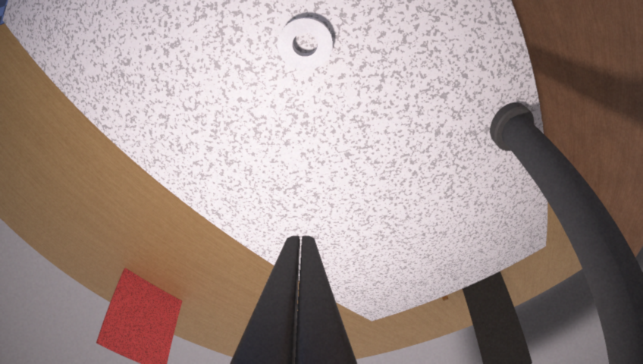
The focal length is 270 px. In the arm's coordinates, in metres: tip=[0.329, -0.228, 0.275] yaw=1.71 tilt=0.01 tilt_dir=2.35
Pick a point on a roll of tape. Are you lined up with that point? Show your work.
Roll of tape: at (305, 58)
Spot straight below the gripper: (312, 56)
Gap right in the picture ≈ -0.010 m
Gap up in the picture ≈ -0.002 m
Picture right, in the arm's axes = (cos(yaw), sin(yaw)) = (cos(1.71), sin(1.71)) = (-0.139, 0.990)
Picture up, in the arm's axes = (-sin(yaw), cos(yaw)) = (-0.990, -0.139)
Move = gap right × picture right + gap up × picture up = -0.010 × (-0.139, 0.990) + (-0.002) × (-0.990, -0.139) = (0.003, -0.010) m
New position = tip + move = (0.329, -0.228) + (0.003, -0.010) = (0.332, -0.238) m
Length of the move = √(0.003² + (-0.010)²) = 0.010 m
Lined up (within 0.02 m)? 0.010 < 0.02, so yes
